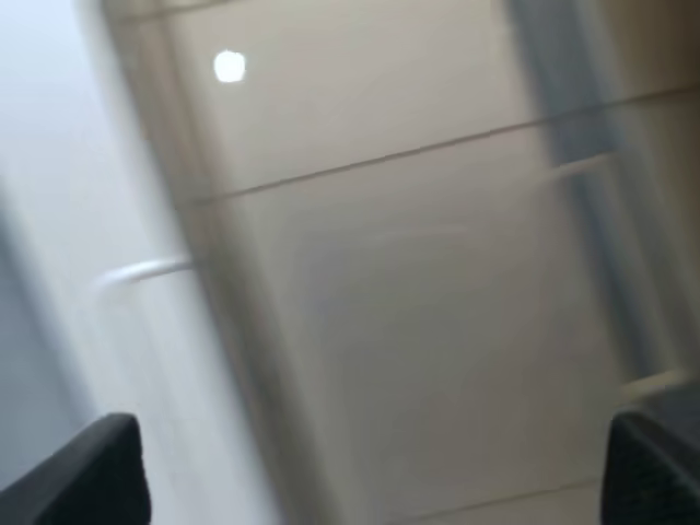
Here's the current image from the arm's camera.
Q1. What distance is pixel [399, 77] from the camera at (cm)?
A1. Approximately 32.5 cm.

Q2. Estimate the distance between the camera and pixel [514, 497]. (Unit: cm)
A2. Approximately 34.6 cm.

Q3. Estimate, in the real 3D scene, the distance from pixel [662, 103] to pixel [291, 237]. (Unit: cm)
A3. Approximately 19.3 cm.

Q4. Depth of pixel [163, 59] from the viewer (cm)?
A4. Approximately 32.0 cm.

Q5. depth from camera for pixel [80, 48]
(Unit: cm)
A5. Approximately 31.6 cm.

Q6. How far would I have to move to get from pixel [163, 59] to pixel [399, 77] in a straight line (cm)?
A6. Approximately 11.3 cm.

